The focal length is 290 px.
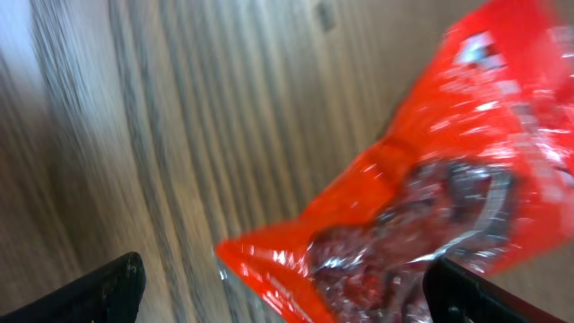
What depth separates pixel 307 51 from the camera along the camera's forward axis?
13.3cm

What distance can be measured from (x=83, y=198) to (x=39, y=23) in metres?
0.070

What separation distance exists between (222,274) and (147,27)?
11.0cm

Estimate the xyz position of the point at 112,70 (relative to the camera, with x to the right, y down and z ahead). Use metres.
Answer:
(-0.070, -0.037, 0.118)

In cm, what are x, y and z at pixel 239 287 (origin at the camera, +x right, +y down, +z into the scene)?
(-2.0, 5.6, 12.9)

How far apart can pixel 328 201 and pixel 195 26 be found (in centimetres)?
9.6

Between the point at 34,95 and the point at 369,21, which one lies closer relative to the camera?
the point at 34,95

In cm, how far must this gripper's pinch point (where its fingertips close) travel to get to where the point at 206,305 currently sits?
5.4

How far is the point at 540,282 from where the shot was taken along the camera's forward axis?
0.161 metres

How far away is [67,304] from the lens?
0.063 meters

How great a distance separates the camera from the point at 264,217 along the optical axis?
0.131 meters

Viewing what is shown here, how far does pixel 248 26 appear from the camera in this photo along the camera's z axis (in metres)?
0.128

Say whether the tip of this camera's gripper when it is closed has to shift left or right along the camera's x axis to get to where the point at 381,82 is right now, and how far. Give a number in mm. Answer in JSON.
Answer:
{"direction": "right", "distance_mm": 47}

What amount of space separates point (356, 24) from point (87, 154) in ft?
0.431

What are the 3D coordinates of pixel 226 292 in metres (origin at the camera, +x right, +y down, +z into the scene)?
(-0.026, 0.058, 0.128)

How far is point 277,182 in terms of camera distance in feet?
0.431

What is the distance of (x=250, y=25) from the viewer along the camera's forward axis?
0.128 meters

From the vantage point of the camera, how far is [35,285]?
4.49 inches

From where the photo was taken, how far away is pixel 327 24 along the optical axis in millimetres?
135

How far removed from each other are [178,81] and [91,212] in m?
0.064

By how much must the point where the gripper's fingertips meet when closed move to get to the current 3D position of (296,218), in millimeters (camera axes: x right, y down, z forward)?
(6, -9, 38)

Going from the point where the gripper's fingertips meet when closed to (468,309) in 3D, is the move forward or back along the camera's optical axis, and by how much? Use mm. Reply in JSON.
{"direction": "back", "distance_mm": 21}

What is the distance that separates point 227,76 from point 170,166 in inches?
1.79

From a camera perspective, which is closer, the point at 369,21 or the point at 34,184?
the point at 34,184
